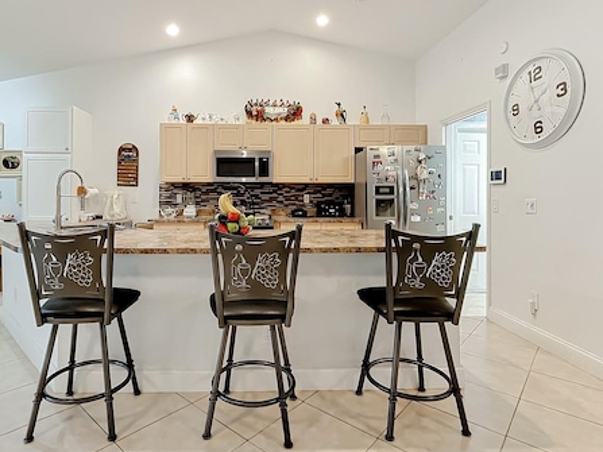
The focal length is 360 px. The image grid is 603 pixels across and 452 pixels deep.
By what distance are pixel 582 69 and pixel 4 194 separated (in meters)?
6.01

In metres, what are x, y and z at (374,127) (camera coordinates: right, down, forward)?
(0.88, -1.25, 4.53)

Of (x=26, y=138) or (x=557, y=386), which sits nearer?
(x=557, y=386)

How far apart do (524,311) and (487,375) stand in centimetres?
92

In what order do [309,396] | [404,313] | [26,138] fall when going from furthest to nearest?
[26,138] → [309,396] → [404,313]

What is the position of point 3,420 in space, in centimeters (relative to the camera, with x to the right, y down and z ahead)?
(-151, 98, 174)

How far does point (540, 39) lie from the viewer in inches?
111

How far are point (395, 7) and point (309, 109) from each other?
1.56m

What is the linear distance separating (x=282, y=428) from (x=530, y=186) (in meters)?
2.56

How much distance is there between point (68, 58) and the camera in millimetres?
3907

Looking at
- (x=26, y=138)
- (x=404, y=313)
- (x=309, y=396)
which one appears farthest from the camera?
(x=26, y=138)

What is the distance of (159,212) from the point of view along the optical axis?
14.9 ft

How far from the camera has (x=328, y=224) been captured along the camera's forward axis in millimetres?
4525

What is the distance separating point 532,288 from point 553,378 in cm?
75

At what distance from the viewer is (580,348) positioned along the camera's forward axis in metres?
2.68

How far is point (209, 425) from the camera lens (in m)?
1.69

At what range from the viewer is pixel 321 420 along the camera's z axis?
190 centimetres

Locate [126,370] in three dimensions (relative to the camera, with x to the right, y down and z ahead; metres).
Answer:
(-1.03, 0.83, 2.06)

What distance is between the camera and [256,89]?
15.1 ft

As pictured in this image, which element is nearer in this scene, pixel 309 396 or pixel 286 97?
pixel 309 396

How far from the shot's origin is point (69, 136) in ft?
12.5

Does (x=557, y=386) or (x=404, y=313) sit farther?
(x=557, y=386)

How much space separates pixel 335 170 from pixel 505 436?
316 centimetres
